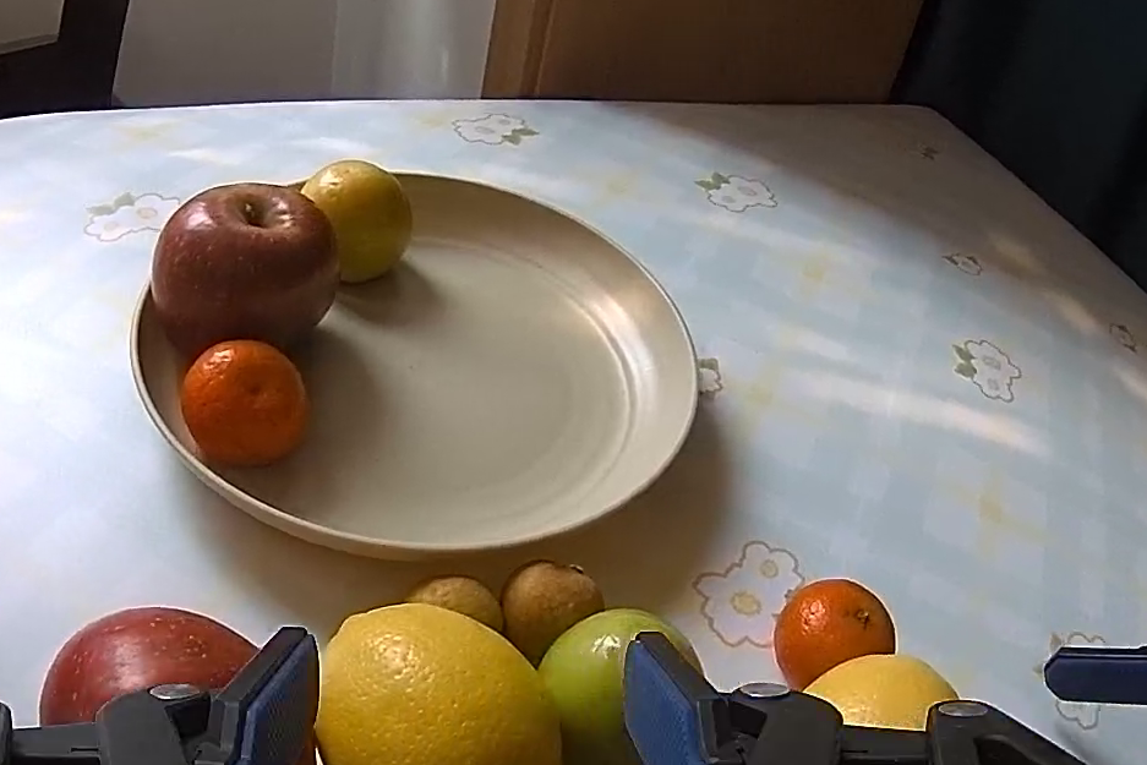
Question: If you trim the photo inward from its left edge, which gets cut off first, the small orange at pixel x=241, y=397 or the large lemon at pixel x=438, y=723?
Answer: the small orange

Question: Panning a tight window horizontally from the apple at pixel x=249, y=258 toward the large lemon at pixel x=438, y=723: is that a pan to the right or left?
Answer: right

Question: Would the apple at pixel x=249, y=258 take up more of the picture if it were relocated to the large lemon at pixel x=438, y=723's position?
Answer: yes

